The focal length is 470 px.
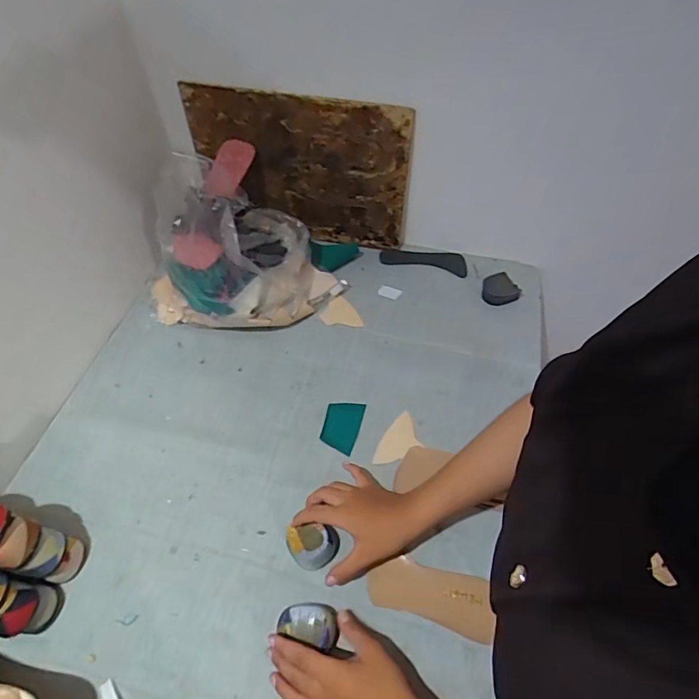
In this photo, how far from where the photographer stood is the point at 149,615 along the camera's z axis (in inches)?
21.15

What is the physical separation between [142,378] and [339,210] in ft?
1.42

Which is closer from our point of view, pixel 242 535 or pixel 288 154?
pixel 242 535

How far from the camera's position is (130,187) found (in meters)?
0.75

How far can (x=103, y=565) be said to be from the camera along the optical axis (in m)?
0.57

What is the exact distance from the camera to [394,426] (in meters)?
0.66

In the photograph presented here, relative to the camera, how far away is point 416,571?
1.792 ft

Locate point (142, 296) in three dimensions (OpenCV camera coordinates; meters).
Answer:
(-0.369, -0.094, 0.827)

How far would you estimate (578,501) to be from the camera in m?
0.27

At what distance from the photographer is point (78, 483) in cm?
63.2

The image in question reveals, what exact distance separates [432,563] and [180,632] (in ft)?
0.98

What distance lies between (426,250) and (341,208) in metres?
0.17

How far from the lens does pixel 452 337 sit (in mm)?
754

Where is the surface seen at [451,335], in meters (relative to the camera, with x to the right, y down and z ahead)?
(0.165, -0.023, 0.756)

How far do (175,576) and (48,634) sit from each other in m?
0.14

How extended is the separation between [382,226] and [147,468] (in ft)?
1.78

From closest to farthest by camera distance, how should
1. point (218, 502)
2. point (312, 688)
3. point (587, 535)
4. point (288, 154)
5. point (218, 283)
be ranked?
point (587, 535)
point (312, 688)
point (218, 502)
point (218, 283)
point (288, 154)

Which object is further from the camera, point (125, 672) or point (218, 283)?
point (218, 283)

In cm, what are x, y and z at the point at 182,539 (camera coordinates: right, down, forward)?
(-21.1, 23.9, 58.7)

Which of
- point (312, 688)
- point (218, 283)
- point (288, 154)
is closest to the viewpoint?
point (312, 688)

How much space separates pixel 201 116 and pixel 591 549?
0.79m

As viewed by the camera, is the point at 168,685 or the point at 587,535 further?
the point at 168,685

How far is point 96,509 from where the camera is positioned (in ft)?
2.00
